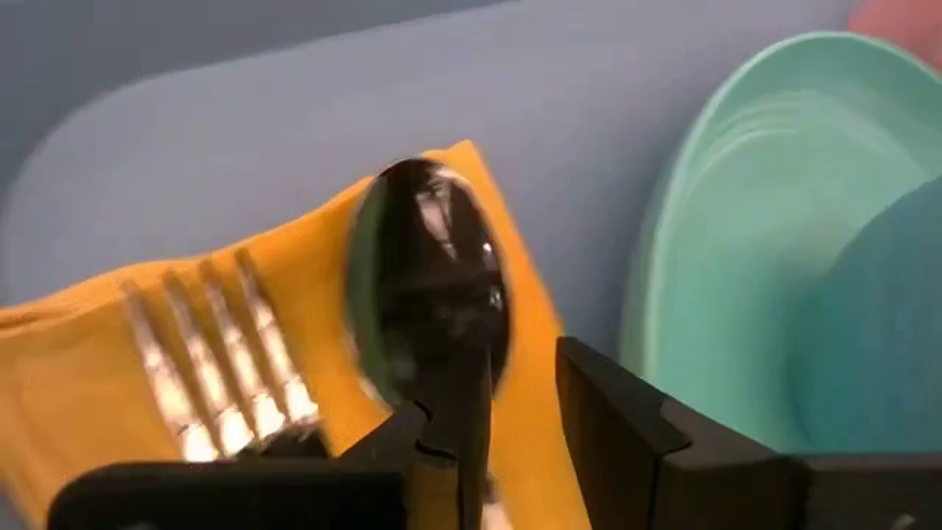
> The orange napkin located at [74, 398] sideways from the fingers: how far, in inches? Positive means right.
-3.3
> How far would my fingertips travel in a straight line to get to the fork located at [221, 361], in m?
0.064
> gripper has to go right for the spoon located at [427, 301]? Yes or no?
no
